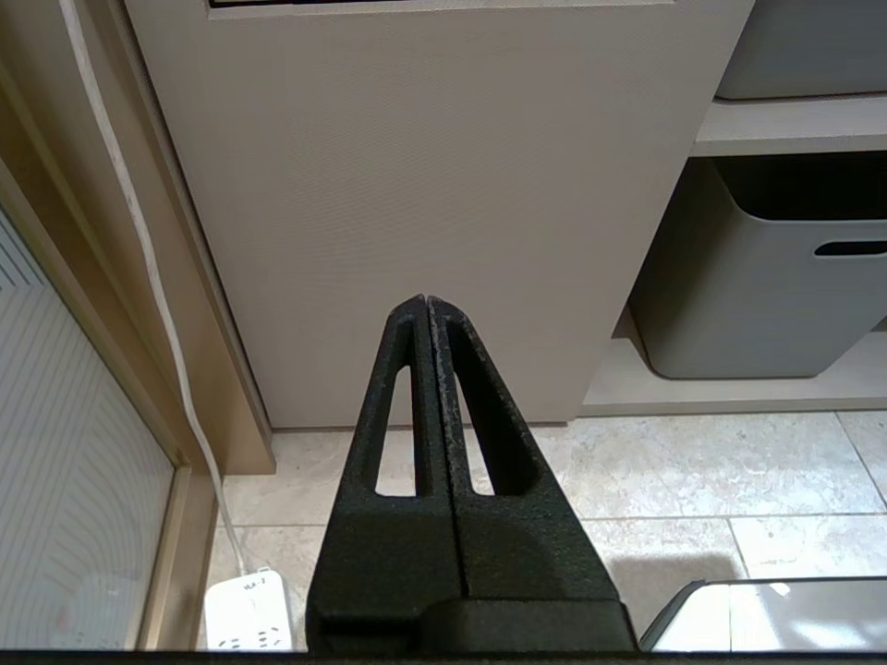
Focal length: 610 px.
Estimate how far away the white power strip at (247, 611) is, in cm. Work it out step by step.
Actual size ≈ 9.5 cm
Edge pixels: (204, 615), (287, 608)
Size in the image = √((287 − 204)² + (615 − 608)²) = 83 px
Depth = focal length × actual size / size in the image = 610 × 9.5 / 83 = 69.8 cm
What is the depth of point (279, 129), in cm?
45.9
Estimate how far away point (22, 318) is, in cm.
41.6
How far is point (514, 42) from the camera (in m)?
0.41
